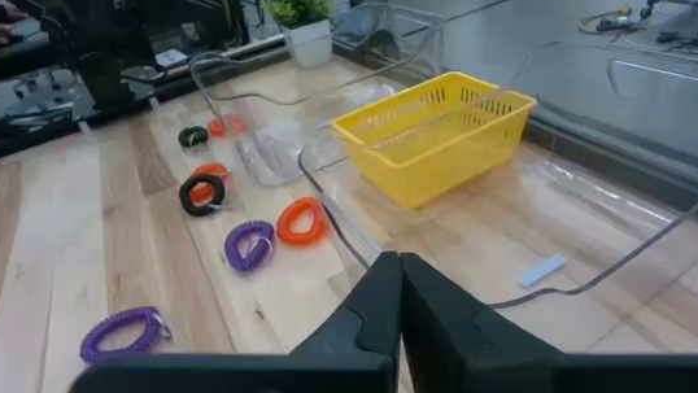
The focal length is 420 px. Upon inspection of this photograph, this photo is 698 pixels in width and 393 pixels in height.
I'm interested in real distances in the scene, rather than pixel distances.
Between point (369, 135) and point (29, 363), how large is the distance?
12.93 inches

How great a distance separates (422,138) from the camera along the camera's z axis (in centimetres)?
44.0

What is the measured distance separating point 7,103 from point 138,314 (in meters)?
0.586

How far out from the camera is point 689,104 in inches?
11.89

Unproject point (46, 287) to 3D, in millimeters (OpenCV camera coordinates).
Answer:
(-265, 79, 371)

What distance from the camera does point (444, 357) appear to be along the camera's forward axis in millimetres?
67

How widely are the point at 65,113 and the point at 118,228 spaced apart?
0.364 m

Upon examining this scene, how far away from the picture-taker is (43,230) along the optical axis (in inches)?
17.54

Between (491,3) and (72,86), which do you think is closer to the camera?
(72,86)

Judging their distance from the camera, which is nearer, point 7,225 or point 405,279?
point 405,279

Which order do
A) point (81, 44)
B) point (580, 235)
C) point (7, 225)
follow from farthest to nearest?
point (81, 44) → point (7, 225) → point (580, 235)

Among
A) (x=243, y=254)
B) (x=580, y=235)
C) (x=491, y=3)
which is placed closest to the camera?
(x=580, y=235)

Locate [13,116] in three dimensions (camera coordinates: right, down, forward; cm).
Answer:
(-51.9, -12.5, 65.6)

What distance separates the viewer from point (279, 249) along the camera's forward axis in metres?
0.355

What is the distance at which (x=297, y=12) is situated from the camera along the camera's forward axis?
2.122 feet

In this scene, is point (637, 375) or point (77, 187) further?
point (77, 187)

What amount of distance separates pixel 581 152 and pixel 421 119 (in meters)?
0.156

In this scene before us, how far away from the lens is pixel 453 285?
8.3cm

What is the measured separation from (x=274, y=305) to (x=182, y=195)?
181 mm

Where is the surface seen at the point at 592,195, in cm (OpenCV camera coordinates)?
(19.9, -0.1, 33.7)

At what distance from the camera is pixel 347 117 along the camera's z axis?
40.1 centimetres

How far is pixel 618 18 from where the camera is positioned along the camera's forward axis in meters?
2.985

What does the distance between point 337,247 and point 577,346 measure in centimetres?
18.2
